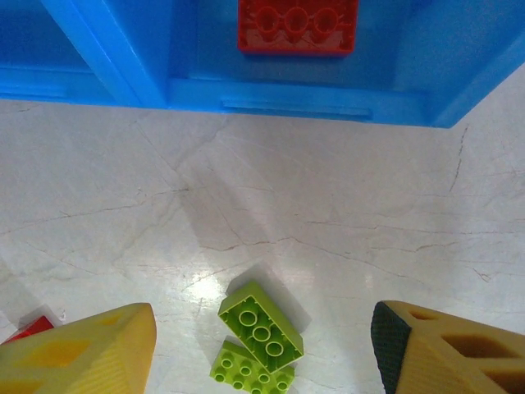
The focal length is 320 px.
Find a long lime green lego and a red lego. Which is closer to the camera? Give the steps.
Long lime green lego: pixel (254, 318), depth ≈ 23.5 cm
Red lego: pixel (312, 28), depth ≈ 17.6 cm
Comparison: 17.6 < 23.5
Answer: red lego
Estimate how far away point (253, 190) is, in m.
0.228
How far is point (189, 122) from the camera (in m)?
0.218
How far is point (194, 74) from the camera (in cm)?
20.1
